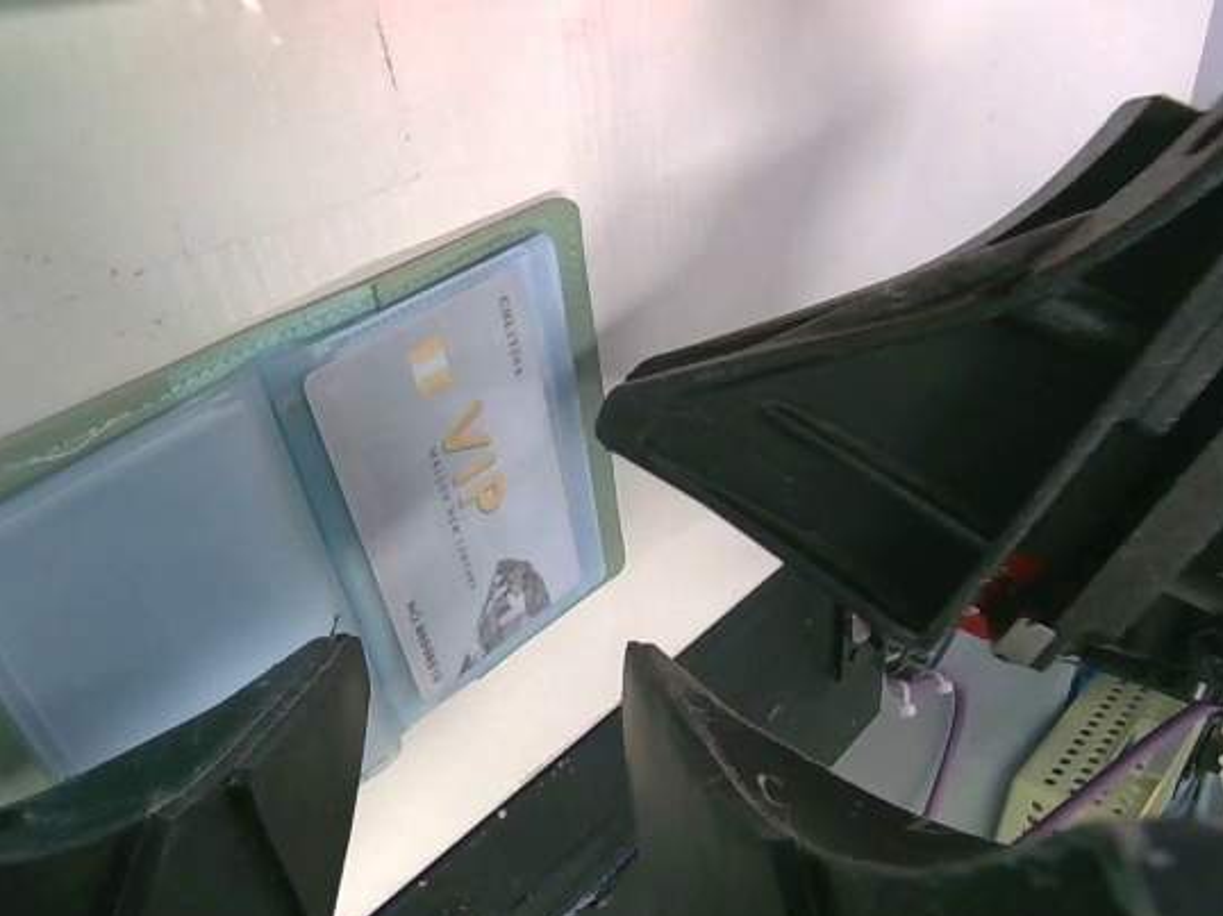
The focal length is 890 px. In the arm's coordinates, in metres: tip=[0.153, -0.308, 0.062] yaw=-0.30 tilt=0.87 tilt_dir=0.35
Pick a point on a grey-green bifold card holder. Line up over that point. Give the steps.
Grey-green bifold card holder: pixel (378, 464)
Going straight down, the gripper lands at: (334, 564)
Offset right in the image ≈ 0.011 m
Offset up in the image ≈ 0.019 m
Image right, in the arm's axes = (cos(yaw), sin(yaw)) = (cos(-0.30), sin(-0.30)) = (0.955, -0.296)
Image up, in the arm's axes = (-sin(yaw), cos(yaw)) = (0.296, 0.955)
Move = offset right · image right + offset up · image up = 0.011 · (0.955, -0.296) + 0.019 · (0.296, 0.955) = (0.016, 0.015) m
Target = tip + move = (0.153, -0.308) + (0.016, 0.015) = (0.169, -0.293) m
Distance to move = √(0.016² + 0.015²) = 0.022 m
Lined up already (within 0.02 m)? 0.022 ≥ 0.02, so no
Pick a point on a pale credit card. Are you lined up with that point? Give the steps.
Pale credit card: pixel (428, 407)
Going straight down, the gripper lands at: (334, 564)
Offset right in the image ≈ 0.025 m
Offset up in the image ≈ 0.029 m
Image right, in the arm's axes = (cos(yaw), sin(yaw)) = (cos(-0.30), sin(-0.30)) = (0.955, -0.296)
Image up, in the arm's axes = (-sin(yaw), cos(yaw)) = (0.296, 0.955)
Move = offset right · image right + offset up · image up = 0.025 · (0.955, -0.296) + 0.029 · (0.296, 0.955) = (0.032, 0.020) m
Target = tip + move = (0.153, -0.308) + (0.032, 0.020) = (0.185, -0.288) m
Distance to move = √(0.032² + 0.020²) = 0.038 m
Lined up (within 0.02 m)? 0.038 ≥ 0.02, so no
